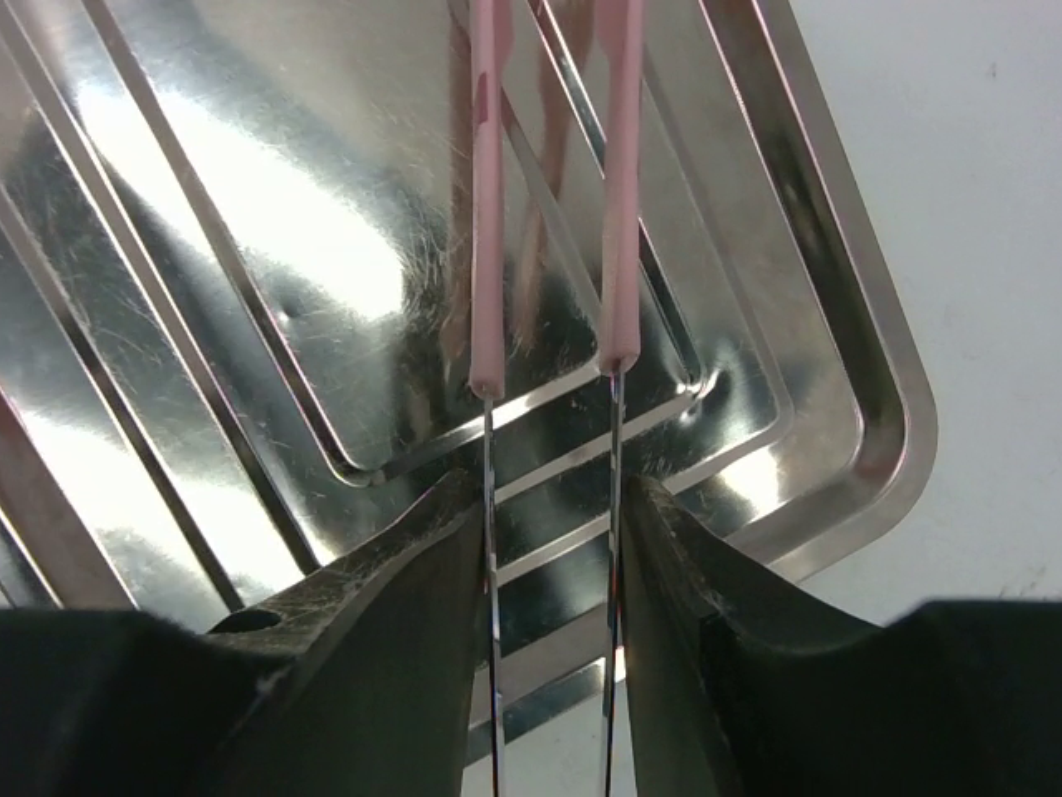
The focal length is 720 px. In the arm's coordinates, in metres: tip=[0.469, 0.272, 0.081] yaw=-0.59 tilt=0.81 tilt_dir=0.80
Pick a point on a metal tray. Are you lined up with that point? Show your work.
Metal tray: at (166, 170)
Going straight down, the gripper lands at: (511, 442)
Offset right in the picture ≈ -0.091 m
Offset up in the picture ≈ 0.075 m
Picture right, in the arm's axes = (cos(yaw), sin(yaw)) = (cos(-0.59), sin(-0.59)) = (0.831, -0.556)
Picture up, in the arm's axes = (-sin(yaw), cos(yaw)) = (0.556, 0.831)
Move = offset right × picture right + offset up × picture up = -0.091 × (0.831, -0.556) + 0.075 × (0.556, 0.831) = (-0.034, 0.113) m
Target = tip + move = (0.469, 0.272) + (-0.034, 0.113) = (0.435, 0.385) m
Length of the move = √((-0.034)² + 0.113²) = 0.118 m
Lined up (within 0.02 m)? 0.118 ≥ 0.02, so no
